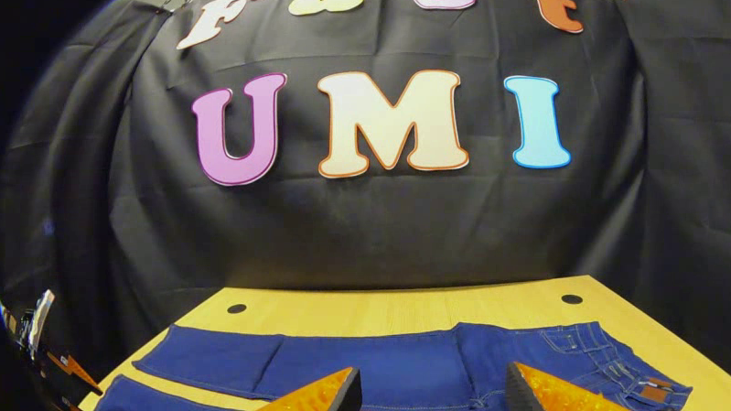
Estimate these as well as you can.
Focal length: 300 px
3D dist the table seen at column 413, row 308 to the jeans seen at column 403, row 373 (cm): 21.5
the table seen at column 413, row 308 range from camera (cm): 57.9
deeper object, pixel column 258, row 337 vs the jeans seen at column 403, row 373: pixel column 258, row 337
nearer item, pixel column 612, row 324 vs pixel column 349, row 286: pixel column 612, row 324
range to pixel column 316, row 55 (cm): 59.6
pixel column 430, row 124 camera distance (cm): 61.3
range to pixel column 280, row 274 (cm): 72.0
